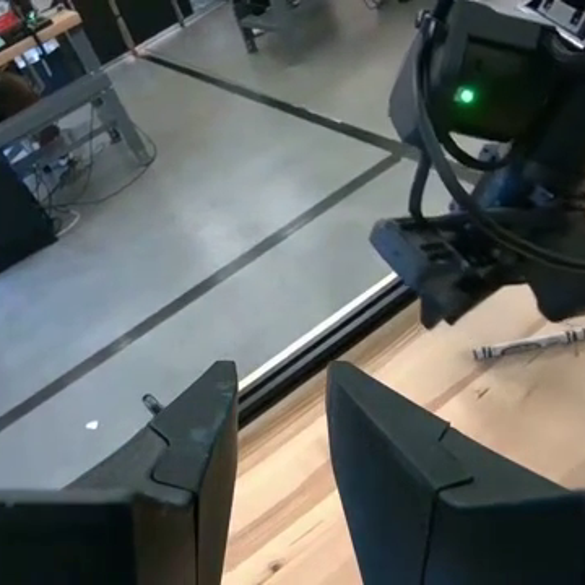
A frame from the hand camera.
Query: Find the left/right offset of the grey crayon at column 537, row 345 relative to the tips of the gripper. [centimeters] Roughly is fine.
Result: 22 centimetres right
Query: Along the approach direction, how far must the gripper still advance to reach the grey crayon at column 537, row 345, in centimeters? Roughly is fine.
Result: Roughly 28 centimetres
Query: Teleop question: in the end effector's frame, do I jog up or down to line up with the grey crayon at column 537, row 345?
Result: Down
